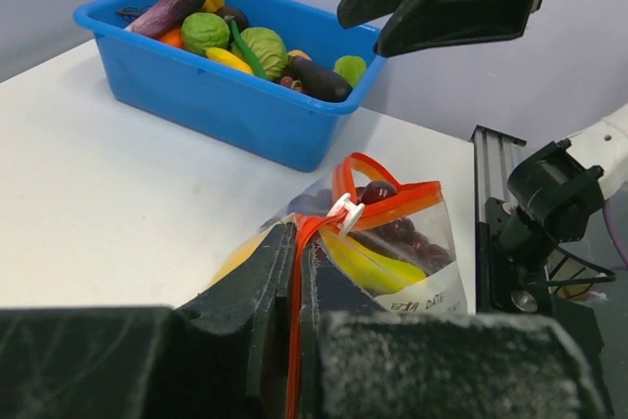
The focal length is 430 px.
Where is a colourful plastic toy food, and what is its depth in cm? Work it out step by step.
Position in the image: (204, 31)
Endpoints: (182, 38), (227, 27)
Apparent size = sqrt((227 - 182)**2 + (38 - 27)**2) = 46 px
True size ~ 6.7 cm
Distance from the camera = focal length * true size / apparent size = 430 * 6.7 / 46 = 62.6 cm
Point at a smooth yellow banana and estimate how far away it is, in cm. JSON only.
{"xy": [379, 273], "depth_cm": 17.0}
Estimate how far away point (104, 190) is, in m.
0.489
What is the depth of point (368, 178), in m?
0.186
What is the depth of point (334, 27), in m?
0.699
